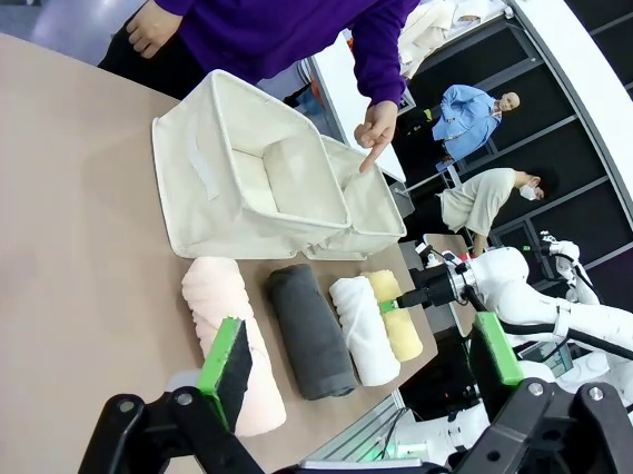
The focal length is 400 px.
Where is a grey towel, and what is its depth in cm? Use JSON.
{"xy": [313, 335], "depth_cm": 56.4}
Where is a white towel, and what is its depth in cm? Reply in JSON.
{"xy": [376, 363], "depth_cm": 69.7}
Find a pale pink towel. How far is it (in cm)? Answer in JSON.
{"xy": [214, 285], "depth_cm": 43.8}
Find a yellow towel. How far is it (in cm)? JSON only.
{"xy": [406, 345], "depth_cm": 86.6}
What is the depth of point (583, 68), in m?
3.731
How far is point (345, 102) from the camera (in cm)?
148.3
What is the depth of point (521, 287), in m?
0.783
